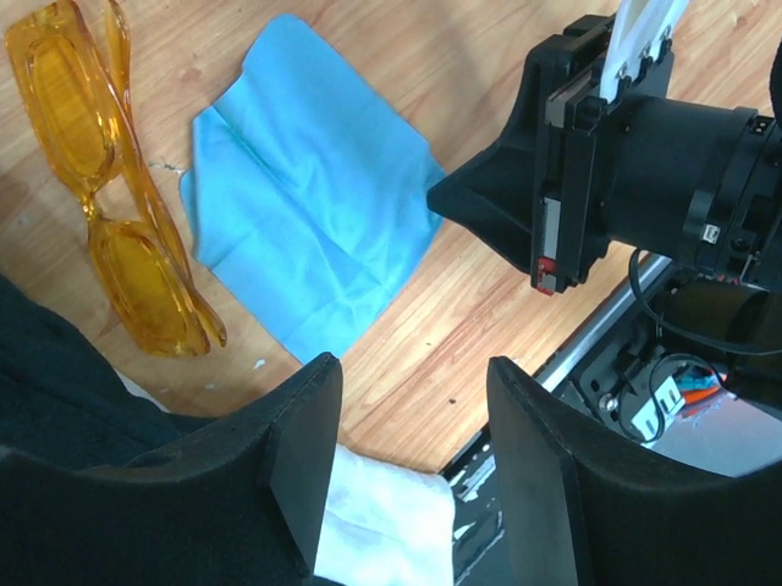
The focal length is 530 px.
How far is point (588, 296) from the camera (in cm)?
36.4
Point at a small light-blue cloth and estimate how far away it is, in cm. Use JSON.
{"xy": [315, 171], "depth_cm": 26.5}
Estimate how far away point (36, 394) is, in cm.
15.6
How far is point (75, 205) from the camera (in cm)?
22.5
